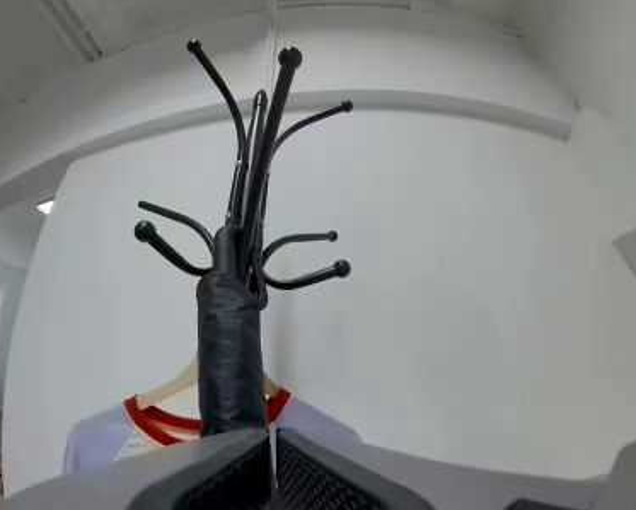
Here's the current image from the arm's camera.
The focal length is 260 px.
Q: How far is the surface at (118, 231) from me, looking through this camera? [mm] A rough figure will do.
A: 765 mm
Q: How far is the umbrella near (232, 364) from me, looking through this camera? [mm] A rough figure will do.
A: 192 mm
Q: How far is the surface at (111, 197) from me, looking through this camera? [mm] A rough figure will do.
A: 842 mm
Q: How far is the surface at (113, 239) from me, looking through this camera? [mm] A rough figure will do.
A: 750 mm
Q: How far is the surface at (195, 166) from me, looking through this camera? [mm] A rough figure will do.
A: 864 mm
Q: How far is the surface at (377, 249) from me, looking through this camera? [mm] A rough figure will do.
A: 691 mm
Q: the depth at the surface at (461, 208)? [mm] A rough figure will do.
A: 746 mm
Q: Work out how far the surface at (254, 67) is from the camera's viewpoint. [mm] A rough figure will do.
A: 1057 mm
